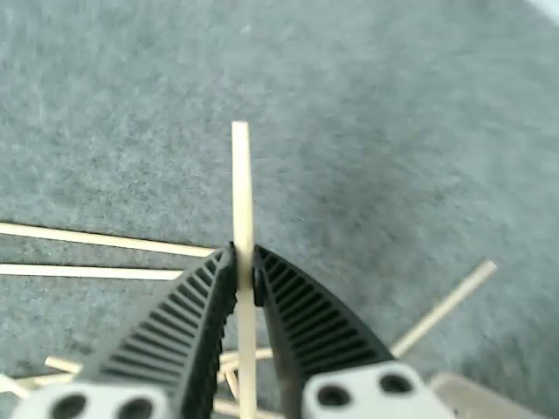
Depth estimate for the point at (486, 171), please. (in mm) 287mm from the camera.
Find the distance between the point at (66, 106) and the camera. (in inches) About 8.9in from the camera.
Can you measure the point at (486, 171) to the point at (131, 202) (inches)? Roughly 9.6in in a straight line.
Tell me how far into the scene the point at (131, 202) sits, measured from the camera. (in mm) Maybe 230mm.
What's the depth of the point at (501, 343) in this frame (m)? The depth is 0.307m.
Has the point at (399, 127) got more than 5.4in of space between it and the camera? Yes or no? Yes
